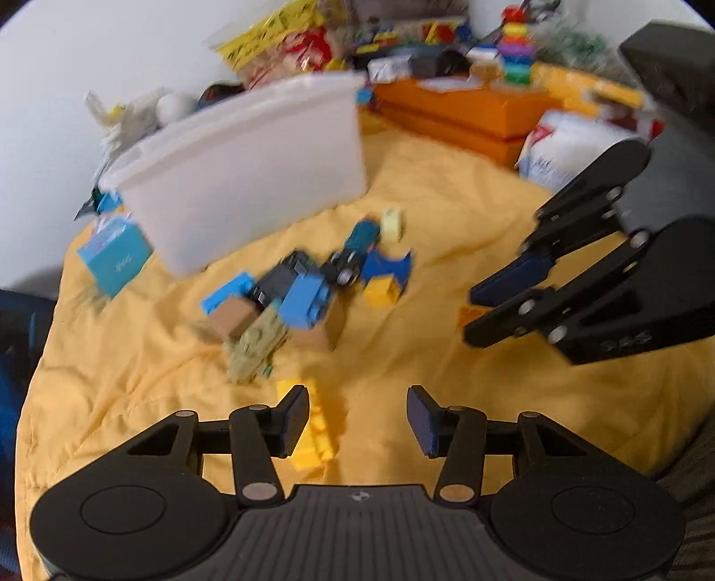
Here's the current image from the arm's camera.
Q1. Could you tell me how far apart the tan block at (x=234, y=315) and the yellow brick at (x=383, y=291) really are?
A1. approx. 108 millimetres

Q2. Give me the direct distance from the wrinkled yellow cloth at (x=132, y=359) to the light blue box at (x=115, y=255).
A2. approx. 168 millimetres

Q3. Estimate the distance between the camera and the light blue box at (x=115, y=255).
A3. approx. 324 millimetres

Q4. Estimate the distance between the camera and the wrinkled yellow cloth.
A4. approx. 246 millimetres

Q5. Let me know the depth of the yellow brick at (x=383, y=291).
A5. approx. 235 millimetres

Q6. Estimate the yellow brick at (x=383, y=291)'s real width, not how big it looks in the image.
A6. approx. 28 millimetres

